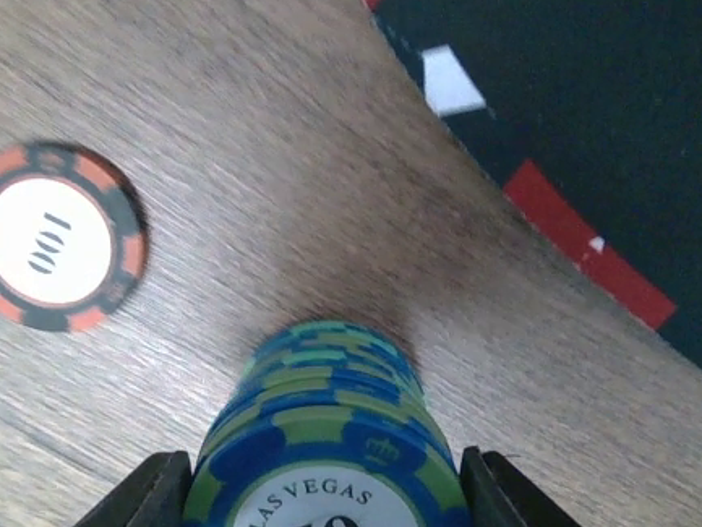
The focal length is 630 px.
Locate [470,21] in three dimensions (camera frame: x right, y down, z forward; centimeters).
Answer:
(2.2, -4.5, 11.8)

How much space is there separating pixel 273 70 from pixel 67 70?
0.041 meters

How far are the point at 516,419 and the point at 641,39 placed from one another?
81mm

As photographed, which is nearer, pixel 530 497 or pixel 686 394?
pixel 530 497

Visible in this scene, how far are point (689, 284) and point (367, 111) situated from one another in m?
0.074

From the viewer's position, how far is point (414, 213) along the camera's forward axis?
13.0 centimetres

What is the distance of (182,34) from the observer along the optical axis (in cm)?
12.1

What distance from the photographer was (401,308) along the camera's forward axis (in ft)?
0.442

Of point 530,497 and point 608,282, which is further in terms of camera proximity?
point 608,282

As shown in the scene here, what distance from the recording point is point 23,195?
125mm

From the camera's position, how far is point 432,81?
12.1 centimetres

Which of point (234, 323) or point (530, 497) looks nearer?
point (530, 497)

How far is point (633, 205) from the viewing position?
12.7 cm

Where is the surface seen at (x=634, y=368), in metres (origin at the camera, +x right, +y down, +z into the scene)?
(0.060, 0.022, 0.138)

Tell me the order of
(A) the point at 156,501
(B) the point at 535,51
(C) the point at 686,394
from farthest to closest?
(C) the point at 686,394, (B) the point at 535,51, (A) the point at 156,501

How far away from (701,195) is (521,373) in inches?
1.97

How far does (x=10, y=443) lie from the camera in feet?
0.468

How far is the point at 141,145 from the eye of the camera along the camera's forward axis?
126 mm

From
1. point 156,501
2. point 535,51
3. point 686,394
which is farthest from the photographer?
point 686,394

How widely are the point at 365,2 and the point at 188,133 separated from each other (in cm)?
4.3

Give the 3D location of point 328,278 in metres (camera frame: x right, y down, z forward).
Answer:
(-0.005, 0.003, 0.133)

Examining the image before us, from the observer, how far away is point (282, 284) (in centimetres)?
13.3

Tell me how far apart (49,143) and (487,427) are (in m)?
0.111
